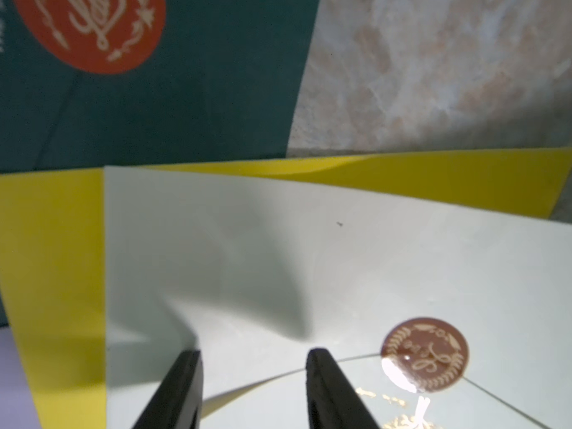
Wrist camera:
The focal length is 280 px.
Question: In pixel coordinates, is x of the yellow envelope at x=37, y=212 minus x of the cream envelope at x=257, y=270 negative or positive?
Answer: negative

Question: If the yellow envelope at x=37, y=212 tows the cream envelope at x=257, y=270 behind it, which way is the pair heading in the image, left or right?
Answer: left

